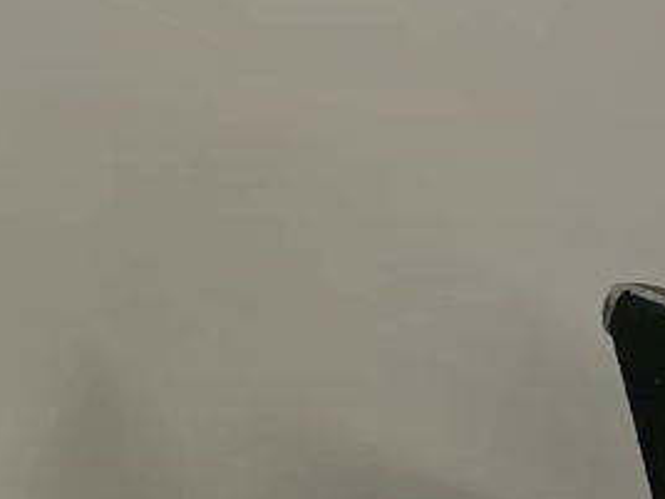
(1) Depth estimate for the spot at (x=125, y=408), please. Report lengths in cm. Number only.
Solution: 13.1
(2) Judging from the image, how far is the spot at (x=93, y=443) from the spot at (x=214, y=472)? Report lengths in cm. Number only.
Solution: 1.7
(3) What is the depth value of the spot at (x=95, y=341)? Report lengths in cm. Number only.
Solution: 13.5
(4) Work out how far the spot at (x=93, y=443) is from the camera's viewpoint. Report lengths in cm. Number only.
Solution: 12.8
